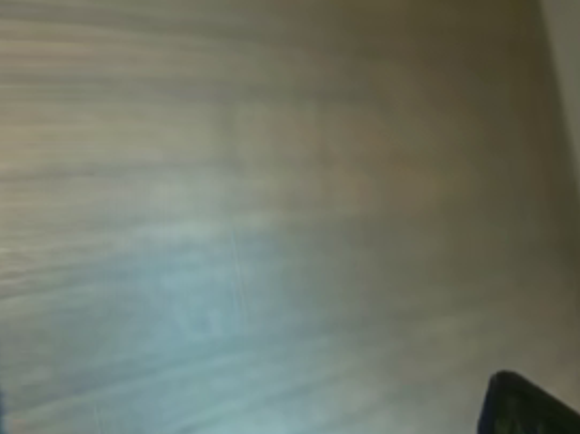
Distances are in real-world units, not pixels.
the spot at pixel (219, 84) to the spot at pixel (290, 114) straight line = 3.0 inches.
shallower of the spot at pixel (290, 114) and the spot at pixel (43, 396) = The spot at pixel (43, 396).
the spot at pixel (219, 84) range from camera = 20.5 inches.
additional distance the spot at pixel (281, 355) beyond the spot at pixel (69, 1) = 3.8 inches.
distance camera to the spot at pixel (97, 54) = 17.7 inches.
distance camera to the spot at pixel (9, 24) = 16.1 inches.
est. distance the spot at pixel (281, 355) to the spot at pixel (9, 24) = 12.0 inches.
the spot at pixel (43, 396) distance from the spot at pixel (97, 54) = 8.6 inches.
